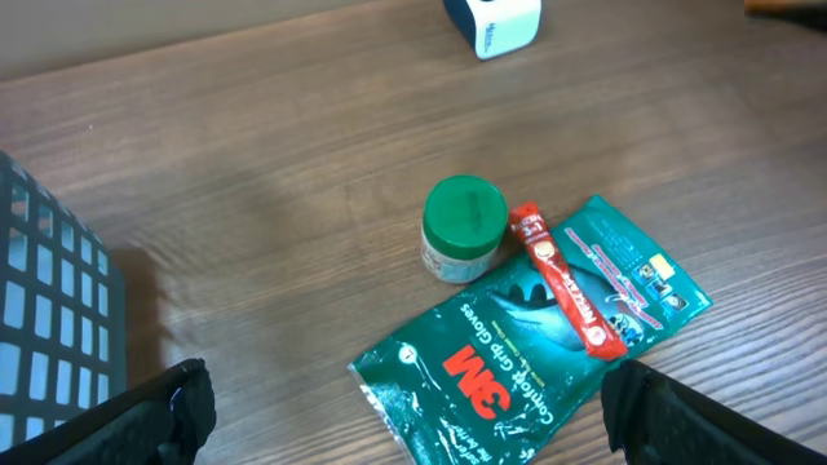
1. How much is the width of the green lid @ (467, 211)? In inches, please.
About 2.5 in.
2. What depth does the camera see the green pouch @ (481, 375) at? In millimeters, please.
About 335 mm.
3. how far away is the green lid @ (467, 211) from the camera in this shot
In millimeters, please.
About 326 mm.
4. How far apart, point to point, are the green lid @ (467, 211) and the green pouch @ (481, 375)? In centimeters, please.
About 13.2 cm.
